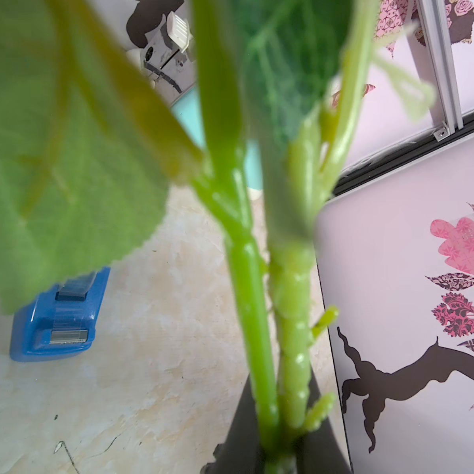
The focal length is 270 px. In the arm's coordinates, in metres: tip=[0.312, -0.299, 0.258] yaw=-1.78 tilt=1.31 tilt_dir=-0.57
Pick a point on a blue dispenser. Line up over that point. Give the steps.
Blue dispenser: pixel (54, 326)
Where the gripper would land: (28, 415)
Offset right in the picture ≈ -0.019 m, ignoring height (the point only appears right of the landing spot because of the viewpoint)
Offset up in the picture ≈ 0.053 m
Picture right, in the arm's axes = (cos(yaw), sin(yaw)) = (cos(-1.78), sin(-1.78)) = (-0.208, -0.978)
Picture up, in the arm's axes = (-sin(yaw), cos(yaw)) = (0.978, -0.208)
Move = offset right × picture right + offset up × picture up = -0.019 × (-0.208, -0.978) + 0.053 × (0.978, -0.208) = (0.056, 0.008) m
Goal = tip + move = (0.312, -0.299) + (0.056, 0.008) = (0.368, -0.291) m
Length of the move = √(0.056² + 0.008²) = 0.057 m
Lined up to begin with (within 0.02 m)? 0.057 ≥ 0.02, so no
